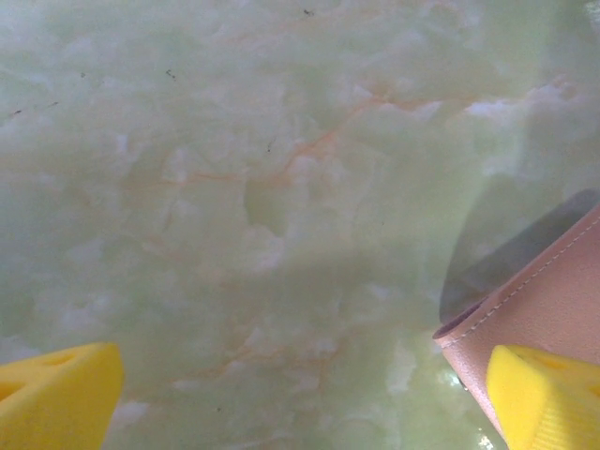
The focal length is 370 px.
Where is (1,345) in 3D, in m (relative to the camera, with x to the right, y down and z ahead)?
(-0.087, 0.035, 0.107)

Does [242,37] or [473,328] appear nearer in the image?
[473,328]

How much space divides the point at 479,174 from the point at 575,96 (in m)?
0.048

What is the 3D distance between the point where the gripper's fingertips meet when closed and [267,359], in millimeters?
20

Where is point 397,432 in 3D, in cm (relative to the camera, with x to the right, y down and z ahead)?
(2.8, 6.1, 10.7)

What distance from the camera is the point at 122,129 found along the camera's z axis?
0.120 metres

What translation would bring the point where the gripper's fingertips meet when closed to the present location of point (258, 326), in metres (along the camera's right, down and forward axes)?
(-0.014, 0.001, 0.016)

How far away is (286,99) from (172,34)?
46 mm

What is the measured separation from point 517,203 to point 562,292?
0.031m

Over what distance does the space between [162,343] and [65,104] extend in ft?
0.278

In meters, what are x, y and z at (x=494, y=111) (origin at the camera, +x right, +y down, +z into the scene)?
(0.068, -0.040, 0.127)

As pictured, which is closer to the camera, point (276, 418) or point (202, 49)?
point (276, 418)

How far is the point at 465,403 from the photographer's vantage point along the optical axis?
0.359 feet

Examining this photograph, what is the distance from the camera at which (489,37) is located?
0.133 meters

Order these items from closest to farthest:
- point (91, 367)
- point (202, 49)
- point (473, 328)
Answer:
point (91, 367) → point (473, 328) → point (202, 49)

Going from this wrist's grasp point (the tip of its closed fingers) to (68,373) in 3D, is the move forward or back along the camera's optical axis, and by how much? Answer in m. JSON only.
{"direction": "back", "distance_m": 0.021}

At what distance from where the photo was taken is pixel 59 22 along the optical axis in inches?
4.96

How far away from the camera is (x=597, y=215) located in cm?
11.4

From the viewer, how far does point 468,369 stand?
10.4cm

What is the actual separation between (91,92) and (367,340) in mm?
121

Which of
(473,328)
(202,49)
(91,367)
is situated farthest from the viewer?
(202,49)

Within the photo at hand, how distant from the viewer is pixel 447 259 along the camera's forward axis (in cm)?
11.7

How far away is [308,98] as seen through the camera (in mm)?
125

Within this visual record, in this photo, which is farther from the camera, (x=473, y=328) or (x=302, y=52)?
(x=302, y=52)

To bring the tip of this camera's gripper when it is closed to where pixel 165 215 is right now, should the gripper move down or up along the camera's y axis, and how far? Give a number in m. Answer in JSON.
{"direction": "up", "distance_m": 0.033}

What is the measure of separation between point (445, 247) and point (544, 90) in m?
0.069

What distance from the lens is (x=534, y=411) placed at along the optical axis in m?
0.076
